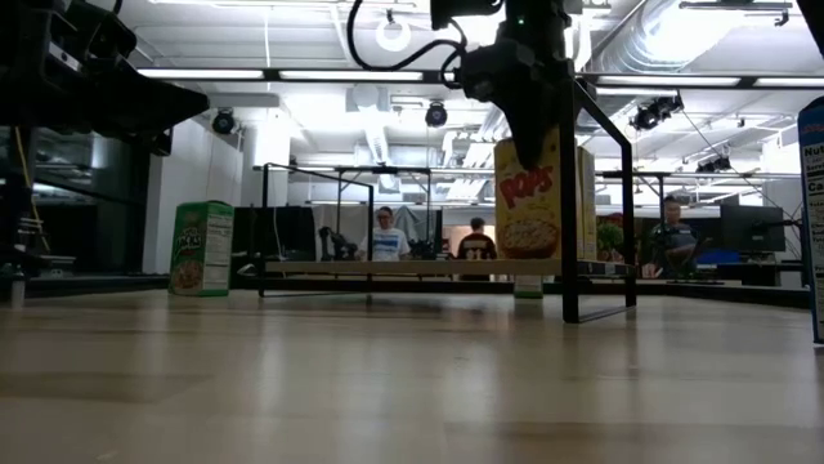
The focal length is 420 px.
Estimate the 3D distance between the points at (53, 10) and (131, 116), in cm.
8.9
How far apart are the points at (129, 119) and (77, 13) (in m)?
0.105
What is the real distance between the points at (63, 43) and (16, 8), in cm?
9.7
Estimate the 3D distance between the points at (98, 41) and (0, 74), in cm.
8.0
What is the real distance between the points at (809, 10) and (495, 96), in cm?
31.8
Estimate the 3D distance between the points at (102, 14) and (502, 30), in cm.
36.8
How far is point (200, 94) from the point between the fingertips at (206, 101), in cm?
0.8
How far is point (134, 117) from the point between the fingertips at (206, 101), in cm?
6.1
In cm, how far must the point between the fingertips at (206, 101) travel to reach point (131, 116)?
6.3
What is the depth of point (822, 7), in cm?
39.2
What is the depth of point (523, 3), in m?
0.395
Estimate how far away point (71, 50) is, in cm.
36.3
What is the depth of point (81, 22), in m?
0.371
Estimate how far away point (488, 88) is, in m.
0.459
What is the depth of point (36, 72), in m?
0.294
